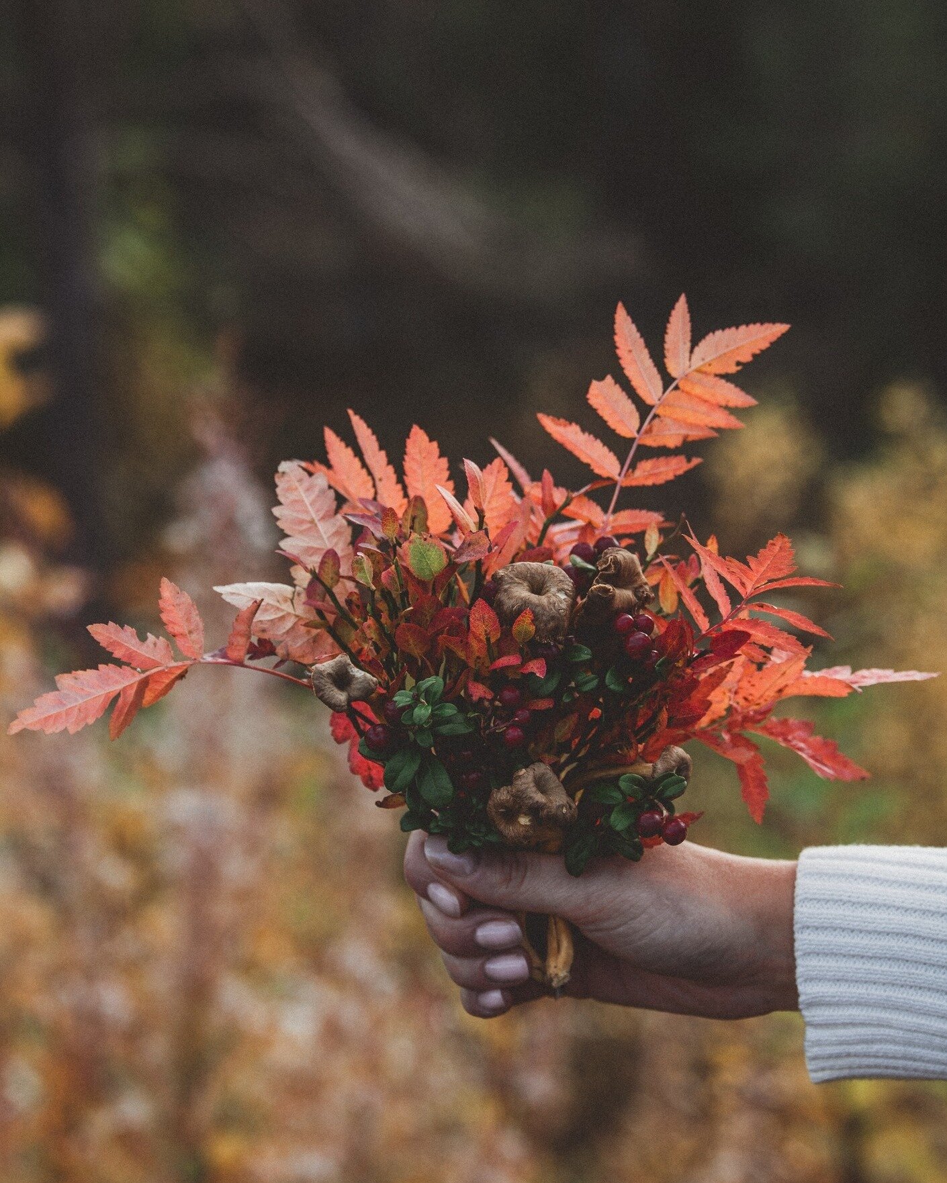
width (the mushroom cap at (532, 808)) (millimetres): 28
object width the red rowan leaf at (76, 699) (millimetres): 19
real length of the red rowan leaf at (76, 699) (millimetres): 51
